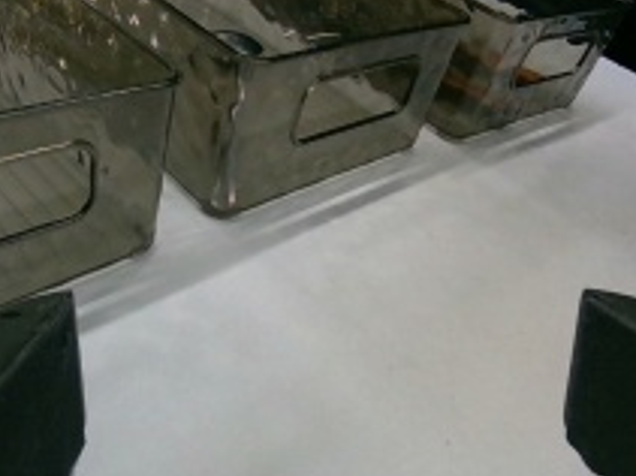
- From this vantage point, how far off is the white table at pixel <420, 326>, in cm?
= 27.0
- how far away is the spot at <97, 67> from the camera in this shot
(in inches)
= 10.0
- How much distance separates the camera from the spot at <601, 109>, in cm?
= 50.8
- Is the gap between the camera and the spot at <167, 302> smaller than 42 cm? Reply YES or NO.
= YES
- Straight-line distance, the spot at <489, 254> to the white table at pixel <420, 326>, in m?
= 0.073
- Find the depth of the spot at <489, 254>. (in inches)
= 12.8
